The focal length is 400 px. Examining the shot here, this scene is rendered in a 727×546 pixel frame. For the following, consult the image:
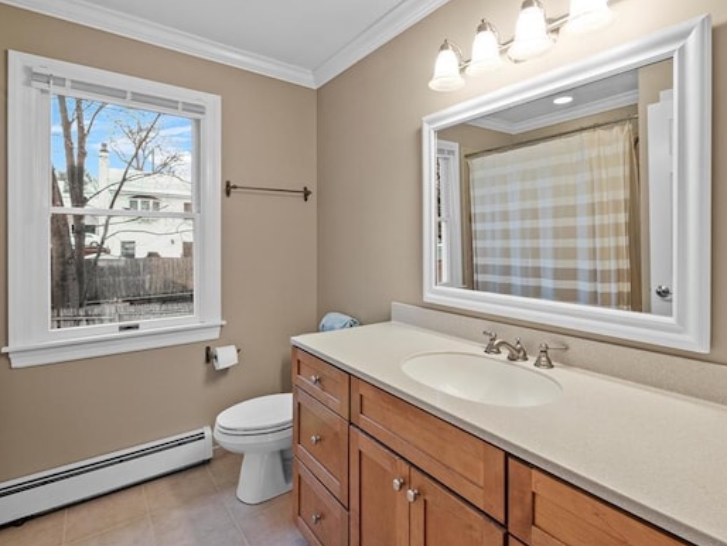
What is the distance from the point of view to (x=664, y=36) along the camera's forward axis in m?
1.00

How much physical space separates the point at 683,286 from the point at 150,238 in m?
2.49

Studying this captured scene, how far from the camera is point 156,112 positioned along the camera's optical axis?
2306 mm

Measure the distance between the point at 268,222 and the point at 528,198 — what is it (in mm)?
1736

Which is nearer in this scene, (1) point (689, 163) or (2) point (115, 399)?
(1) point (689, 163)

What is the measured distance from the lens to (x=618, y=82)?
114cm

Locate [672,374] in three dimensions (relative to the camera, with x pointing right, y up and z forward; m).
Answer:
(0.85, -0.27, 1.05)

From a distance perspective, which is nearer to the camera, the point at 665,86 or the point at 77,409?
the point at 665,86

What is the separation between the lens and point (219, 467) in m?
2.46

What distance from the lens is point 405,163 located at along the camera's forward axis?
6.56 ft

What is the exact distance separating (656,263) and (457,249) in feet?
2.56

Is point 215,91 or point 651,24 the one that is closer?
point 651,24

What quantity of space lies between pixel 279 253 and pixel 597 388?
2.07 meters

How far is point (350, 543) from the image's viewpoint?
142 cm

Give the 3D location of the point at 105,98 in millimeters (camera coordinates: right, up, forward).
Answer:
(-1340, 923, 2137)

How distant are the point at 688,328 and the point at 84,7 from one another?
2849 mm

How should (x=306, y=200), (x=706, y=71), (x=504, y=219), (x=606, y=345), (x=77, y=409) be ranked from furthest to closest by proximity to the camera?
(x=306, y=200), (x=77, y=409), (x=504, y=219), (x=606, y=345), (x=706, y=71)

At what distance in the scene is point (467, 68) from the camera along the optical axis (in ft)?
4.86

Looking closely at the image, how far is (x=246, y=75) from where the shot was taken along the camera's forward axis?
2.52m

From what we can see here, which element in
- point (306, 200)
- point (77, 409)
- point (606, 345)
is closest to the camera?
point (606, 345)

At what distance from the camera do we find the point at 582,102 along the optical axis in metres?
1.25

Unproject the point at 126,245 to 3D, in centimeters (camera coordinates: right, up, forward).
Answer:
(-130, 16, 232)

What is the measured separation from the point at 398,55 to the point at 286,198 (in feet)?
3.86
